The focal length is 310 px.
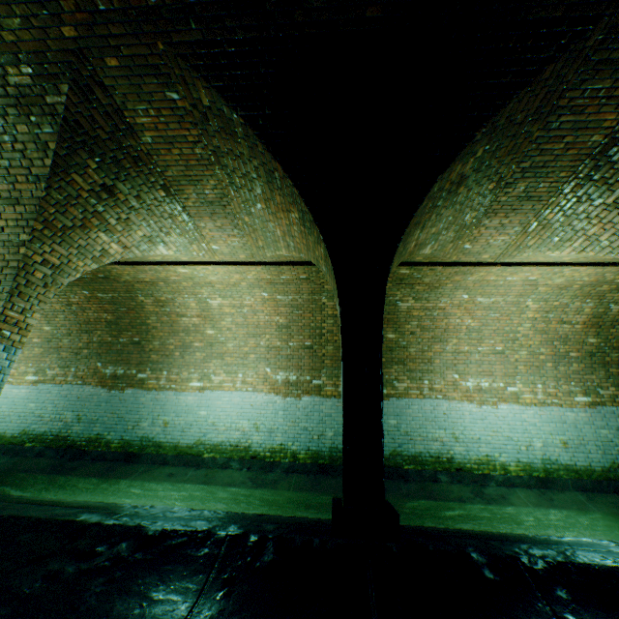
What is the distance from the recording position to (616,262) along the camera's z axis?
6.20 meters

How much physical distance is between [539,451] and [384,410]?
3.69 m

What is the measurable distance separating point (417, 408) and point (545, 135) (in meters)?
6.27

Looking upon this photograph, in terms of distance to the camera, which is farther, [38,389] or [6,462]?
[38,389]

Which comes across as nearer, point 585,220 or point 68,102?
point 68,102

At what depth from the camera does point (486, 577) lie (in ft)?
7.99

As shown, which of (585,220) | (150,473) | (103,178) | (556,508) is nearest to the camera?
(103,178)

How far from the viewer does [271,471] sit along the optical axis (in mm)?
7562

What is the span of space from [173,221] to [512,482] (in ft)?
30.0

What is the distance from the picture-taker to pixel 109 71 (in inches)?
131

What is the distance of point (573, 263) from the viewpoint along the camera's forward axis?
247 inches

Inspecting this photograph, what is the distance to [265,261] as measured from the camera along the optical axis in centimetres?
684

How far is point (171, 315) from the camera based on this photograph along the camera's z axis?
871cm

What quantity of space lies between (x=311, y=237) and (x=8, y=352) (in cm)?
447

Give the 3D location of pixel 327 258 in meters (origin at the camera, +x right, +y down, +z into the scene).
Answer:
(0.24, -0.67, 4.09)

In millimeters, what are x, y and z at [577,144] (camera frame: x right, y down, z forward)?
(3343, -2054, 3855)

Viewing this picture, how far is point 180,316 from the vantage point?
8695 millimetres

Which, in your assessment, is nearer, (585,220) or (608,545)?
(608,545)

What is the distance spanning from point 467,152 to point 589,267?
4.73 meters

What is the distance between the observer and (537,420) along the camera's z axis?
25.1 ft

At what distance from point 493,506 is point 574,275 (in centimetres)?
510

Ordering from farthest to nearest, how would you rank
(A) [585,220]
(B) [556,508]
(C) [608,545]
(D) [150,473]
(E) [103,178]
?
1. (D) [150,473]
2. (B) [556,508]
3. (A) [585,220]
4. (E) [103,178]
5. (C) [608,545]

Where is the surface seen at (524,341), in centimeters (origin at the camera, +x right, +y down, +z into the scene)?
(557, 84, 801)
